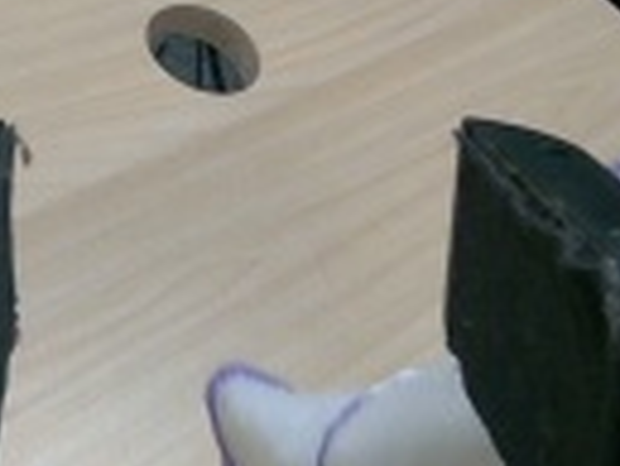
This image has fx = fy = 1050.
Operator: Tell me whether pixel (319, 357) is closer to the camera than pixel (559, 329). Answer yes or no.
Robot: no
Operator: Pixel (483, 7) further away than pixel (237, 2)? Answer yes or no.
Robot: yes
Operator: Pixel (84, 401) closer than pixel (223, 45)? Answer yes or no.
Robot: yes
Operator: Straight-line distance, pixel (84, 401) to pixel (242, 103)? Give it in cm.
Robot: 14.9
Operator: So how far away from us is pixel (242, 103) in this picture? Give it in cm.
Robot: 41.0
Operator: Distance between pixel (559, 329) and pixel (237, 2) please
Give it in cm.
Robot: 37.8
